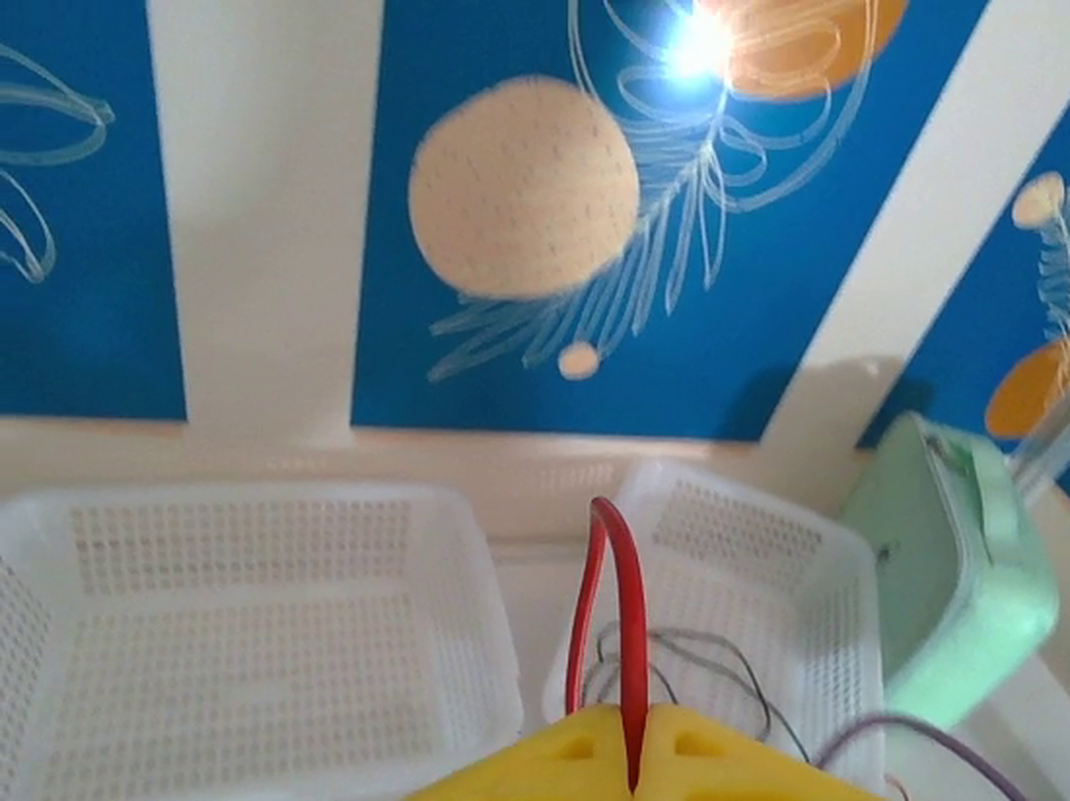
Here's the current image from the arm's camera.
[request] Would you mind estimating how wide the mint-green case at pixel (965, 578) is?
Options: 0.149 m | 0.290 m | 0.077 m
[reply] 0.149 m
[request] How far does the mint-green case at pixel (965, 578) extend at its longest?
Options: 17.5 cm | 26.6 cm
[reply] 26.6 cm
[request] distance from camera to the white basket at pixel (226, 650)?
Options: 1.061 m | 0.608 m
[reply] 0.608 m
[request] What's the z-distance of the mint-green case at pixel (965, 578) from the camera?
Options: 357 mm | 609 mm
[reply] 609 mm
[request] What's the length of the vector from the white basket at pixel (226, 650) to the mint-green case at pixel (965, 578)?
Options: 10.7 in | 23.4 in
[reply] 23.4 in
